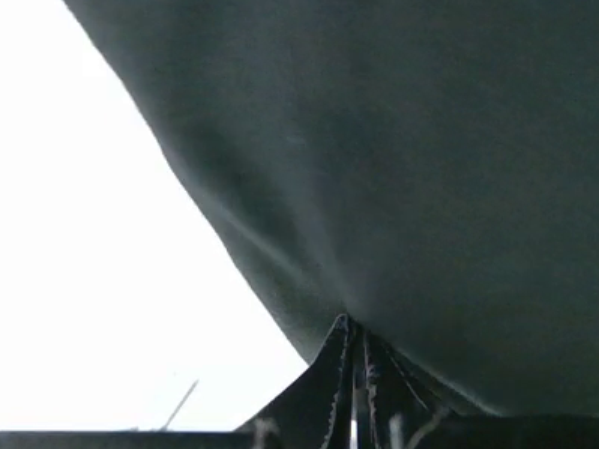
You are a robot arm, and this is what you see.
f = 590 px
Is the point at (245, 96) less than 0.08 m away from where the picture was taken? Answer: No.
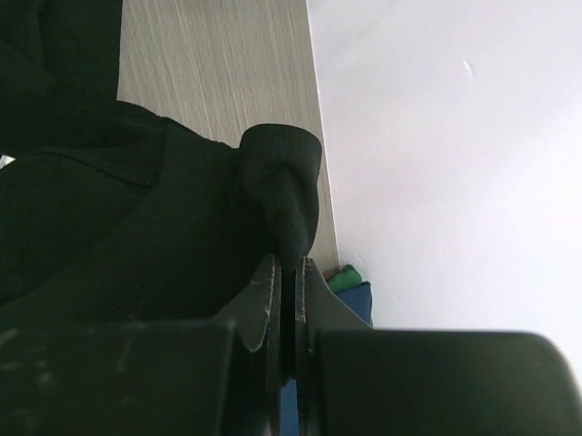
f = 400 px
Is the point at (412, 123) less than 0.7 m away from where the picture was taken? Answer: Yes.
